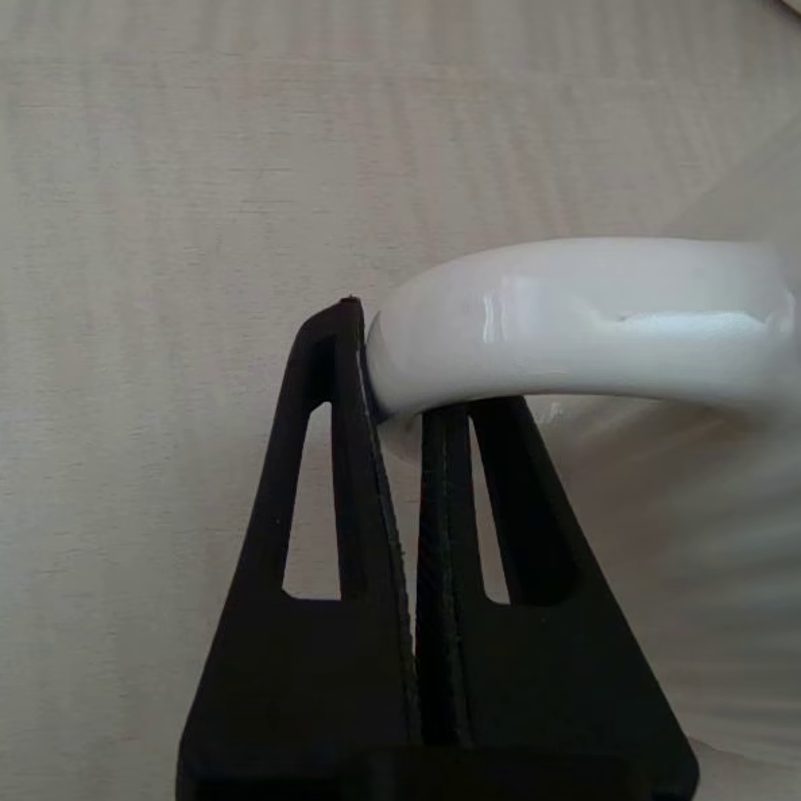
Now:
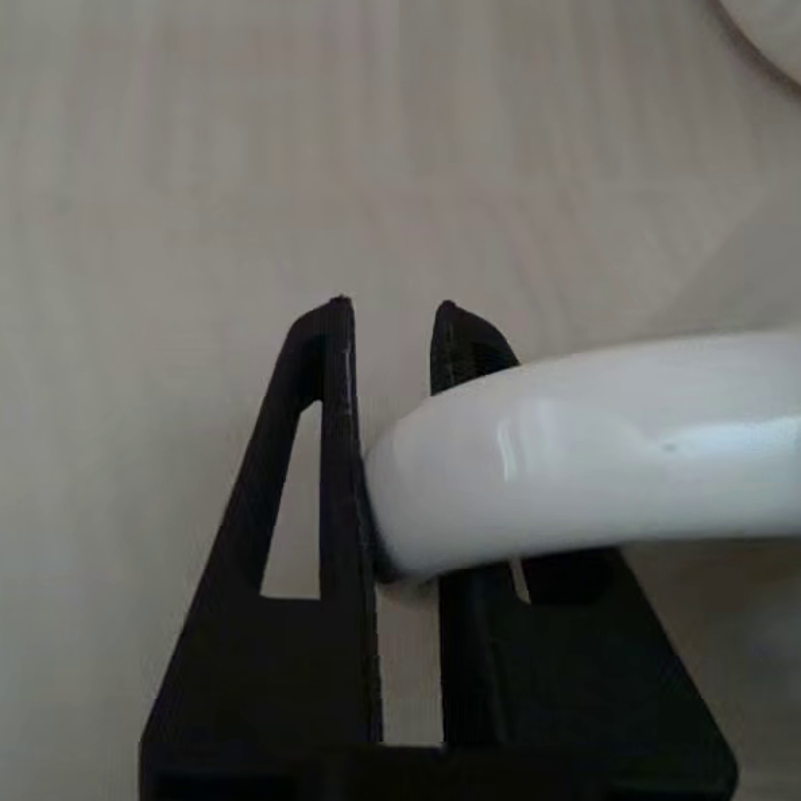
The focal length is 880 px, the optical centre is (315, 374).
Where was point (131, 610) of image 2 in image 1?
[170, 400]
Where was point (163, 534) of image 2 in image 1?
[200, 341]
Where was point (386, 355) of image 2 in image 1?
[400, 210]
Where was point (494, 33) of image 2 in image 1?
out of view
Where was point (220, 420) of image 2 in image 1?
[253, 252]
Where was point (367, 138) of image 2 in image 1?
[394, 25]
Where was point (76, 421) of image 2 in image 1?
[129, 243]
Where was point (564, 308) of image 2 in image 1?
[560, 183]
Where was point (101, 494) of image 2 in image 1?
[148, 304]
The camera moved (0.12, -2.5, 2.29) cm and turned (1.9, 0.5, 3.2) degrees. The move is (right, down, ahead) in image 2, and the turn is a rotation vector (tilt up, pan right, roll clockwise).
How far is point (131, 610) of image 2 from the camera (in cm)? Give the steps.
In image 1: (170, 400)
Lens distortion: small
With the camera's turn undone = (170, 400) rotated by (-1.9, -0.5, -3.2) degrees = (164, 438)
Disparity in y = 438 - 610 = -172 px
Pixels from centre = 438 - 374 = 64 px
Depth = (focal length * move down - pixels from centre * move ahead) / disparity = (880 * (-2.5) - 64 * 2.29) / (-172) = (-2200 - 146.56) / (-172) = -2346.56 / (-172) = 13.6 cm
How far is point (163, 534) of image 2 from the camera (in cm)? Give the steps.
In image 1: (200, 341)
Lens distortion: small
With the camera's turn undone = (200, 341) rotated by (-1.9, -0.5, -3.2) degrees = (191, 377)
Disparity in y = 377 - 534 = -157 px
Pixels from centre = 377 - 374 = 3 px
Depth = (focal length * move down - pixels from centre * move ahead) / disparity = (880 * (-2.5) - 3 * 2.29) / (-157) = (-2200 - 6.87) / (-157) = -2206.87 / (-157) = 14.1 cm
